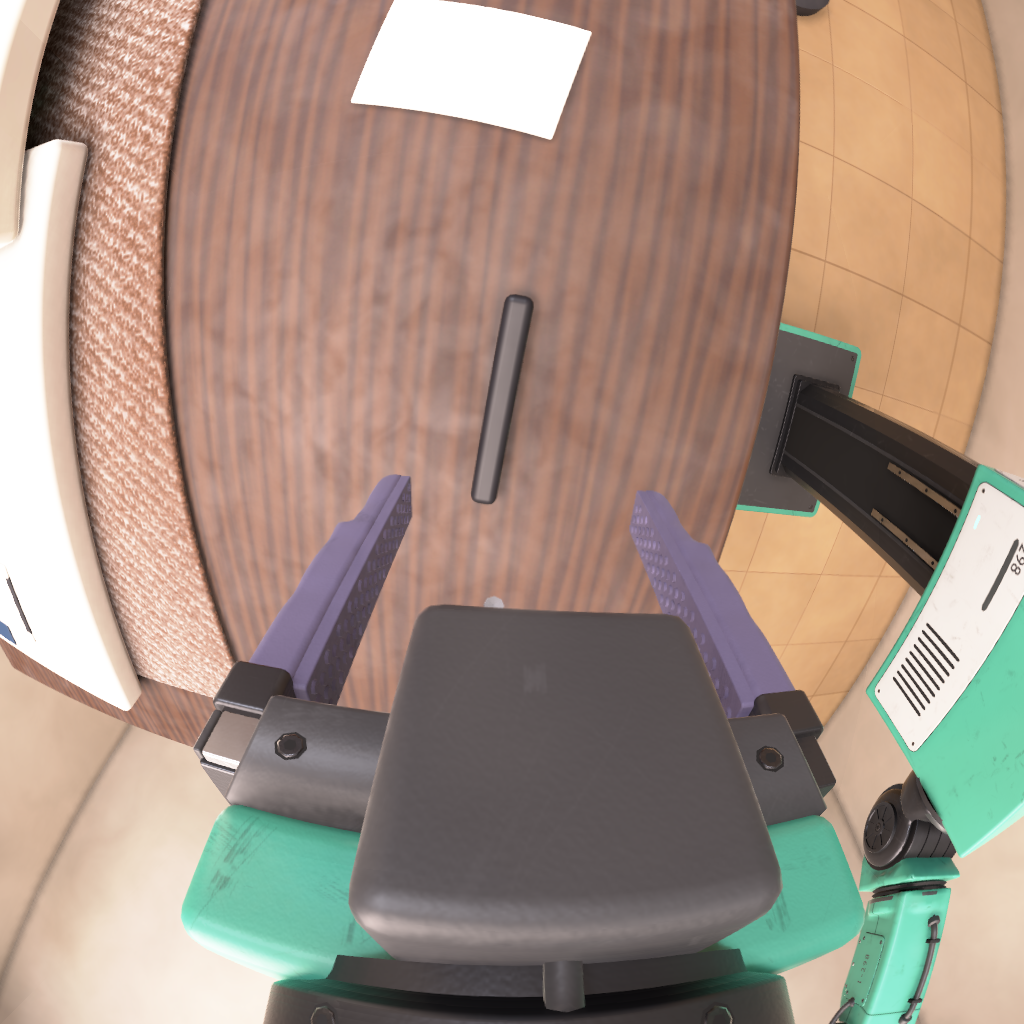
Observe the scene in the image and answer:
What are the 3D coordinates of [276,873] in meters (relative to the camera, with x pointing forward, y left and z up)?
(0.036, 0.026, -0.040)

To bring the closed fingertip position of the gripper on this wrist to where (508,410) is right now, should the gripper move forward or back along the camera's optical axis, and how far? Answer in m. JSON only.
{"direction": "forward", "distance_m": 0.116}

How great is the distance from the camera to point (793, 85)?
18.1 cm

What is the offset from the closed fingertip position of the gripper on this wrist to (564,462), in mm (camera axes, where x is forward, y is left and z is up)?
(144, -31, 30)

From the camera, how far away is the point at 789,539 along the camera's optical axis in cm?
121.4

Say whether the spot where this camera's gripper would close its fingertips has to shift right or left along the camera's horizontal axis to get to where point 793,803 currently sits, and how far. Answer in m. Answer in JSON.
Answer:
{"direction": "right", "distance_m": 0.034}

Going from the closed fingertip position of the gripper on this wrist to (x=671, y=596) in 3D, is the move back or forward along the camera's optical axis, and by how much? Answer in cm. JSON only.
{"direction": "back", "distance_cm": 4.6}

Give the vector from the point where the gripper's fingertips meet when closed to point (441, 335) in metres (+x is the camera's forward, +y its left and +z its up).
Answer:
(0.106, 0.048, 0.107)

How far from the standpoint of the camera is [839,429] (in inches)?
25.42

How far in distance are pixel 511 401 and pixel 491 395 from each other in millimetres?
13

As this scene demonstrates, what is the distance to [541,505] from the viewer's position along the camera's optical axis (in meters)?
0.327

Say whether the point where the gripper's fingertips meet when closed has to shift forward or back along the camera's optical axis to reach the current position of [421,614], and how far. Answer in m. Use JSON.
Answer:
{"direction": "back", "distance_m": 0.119}

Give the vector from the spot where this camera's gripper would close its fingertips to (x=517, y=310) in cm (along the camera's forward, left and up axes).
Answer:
(8.8, 0.1, 11.5)

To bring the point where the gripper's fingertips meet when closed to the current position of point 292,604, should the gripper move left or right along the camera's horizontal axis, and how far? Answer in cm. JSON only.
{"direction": "left", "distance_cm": 5.3}

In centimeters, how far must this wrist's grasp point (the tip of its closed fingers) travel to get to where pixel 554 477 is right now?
15.2

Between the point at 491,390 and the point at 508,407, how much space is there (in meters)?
0.015

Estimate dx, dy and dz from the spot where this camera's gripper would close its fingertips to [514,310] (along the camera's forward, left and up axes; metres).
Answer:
(0.088, 0.003, 0.115)

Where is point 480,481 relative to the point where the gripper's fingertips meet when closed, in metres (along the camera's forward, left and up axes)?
(0.138, 0.025, 0.017)

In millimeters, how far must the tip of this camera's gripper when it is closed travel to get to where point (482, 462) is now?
137

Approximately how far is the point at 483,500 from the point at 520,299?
0.435ft
